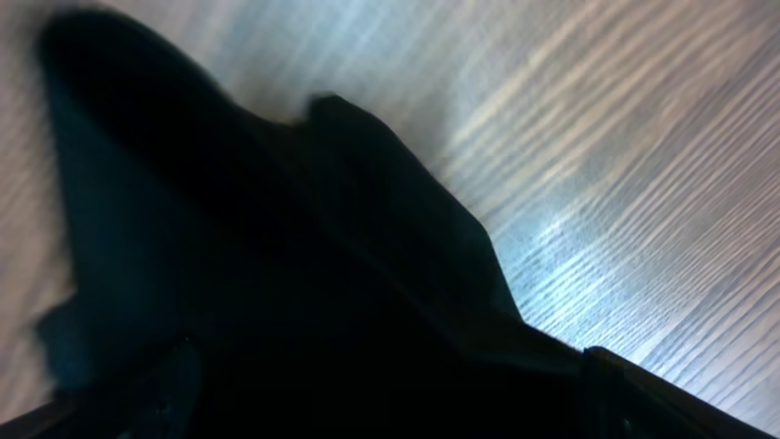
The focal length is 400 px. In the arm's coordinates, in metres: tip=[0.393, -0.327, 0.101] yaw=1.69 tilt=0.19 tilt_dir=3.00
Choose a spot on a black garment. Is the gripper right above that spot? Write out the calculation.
Black garment: at (274, 243)
Going straight down, the gripper lands at: (378, 235)
Error right in the image ≈ -0.049 m
Error up in the image ≈ -0.002 m
Image right, in the arm's axes = (cos(yaw), sin(yaw)) = (cos(1.69), sin(1.69)) = (-0.119, 0.993)
Image up, in the arm's axes = (-sin(yaw), cos(yaw)) = (-0.993, -0.119)
Move = error right * image right + error up * image up = -0.049 * (-0.119, 0.993) + (-0.002) * (-0.993, -0.119) = (0.008, -0.048) m
Goal = tip + move = (0.393, -0.327) + (0.008, -0.048) = (0.401, -0.375) m
Length of the move = sqrt(0.008^2 + (-0.048)^2) = 0.049 m
Lined up (within 0.02 m)? 0.049 >= 0.02, so no
